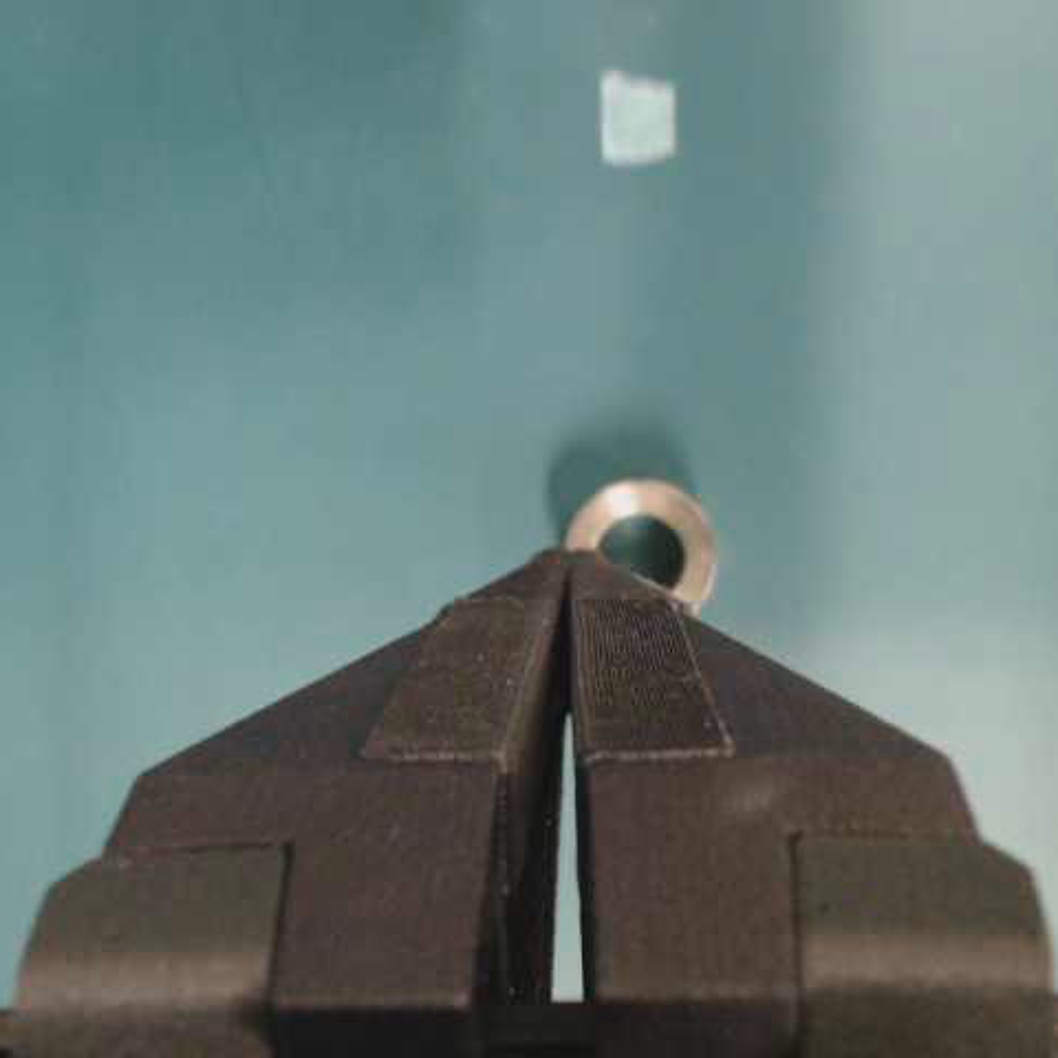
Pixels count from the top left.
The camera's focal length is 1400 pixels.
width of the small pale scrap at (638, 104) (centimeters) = 1.2
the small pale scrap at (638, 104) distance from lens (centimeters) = 23.2
